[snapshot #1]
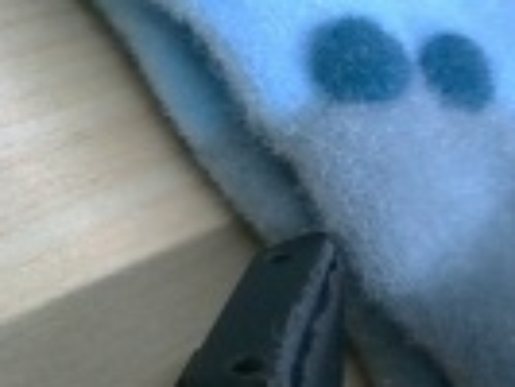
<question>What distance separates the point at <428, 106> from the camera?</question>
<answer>approx. 11.3 cm</answer>
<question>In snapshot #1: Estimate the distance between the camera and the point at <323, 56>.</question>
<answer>approx. 10.9 cm</answer>
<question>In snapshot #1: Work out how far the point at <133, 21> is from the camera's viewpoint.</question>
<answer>approx. 11.2 cm</answer>
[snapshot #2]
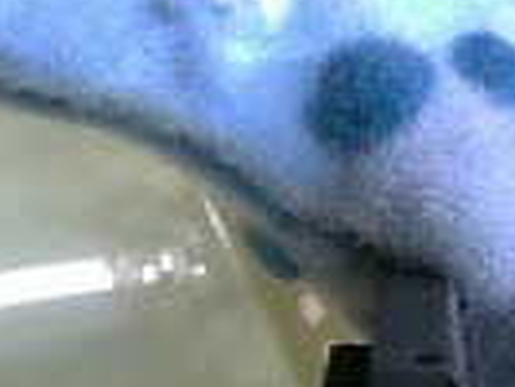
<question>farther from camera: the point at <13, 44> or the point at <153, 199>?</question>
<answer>the point at <153, 199></answer>
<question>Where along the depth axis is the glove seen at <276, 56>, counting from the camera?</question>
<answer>approx. 9.2 cm</answer>
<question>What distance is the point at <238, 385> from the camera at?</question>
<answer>approx. 23.9 cm</answer>
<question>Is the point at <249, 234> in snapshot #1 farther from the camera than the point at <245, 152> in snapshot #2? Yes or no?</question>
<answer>yes</answer>
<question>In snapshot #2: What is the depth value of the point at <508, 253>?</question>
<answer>approx. 9.0 cm</answer>
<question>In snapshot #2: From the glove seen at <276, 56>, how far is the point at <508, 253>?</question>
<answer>approx. 3.3 cm</answer>
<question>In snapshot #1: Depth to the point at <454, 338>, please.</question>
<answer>approx. 10.5 cm</answer>
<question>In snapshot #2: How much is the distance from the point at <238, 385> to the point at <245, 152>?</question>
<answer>approx. 15.9 cm</answer>
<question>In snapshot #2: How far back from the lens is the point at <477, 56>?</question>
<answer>approx. 9.8 cm</answer>
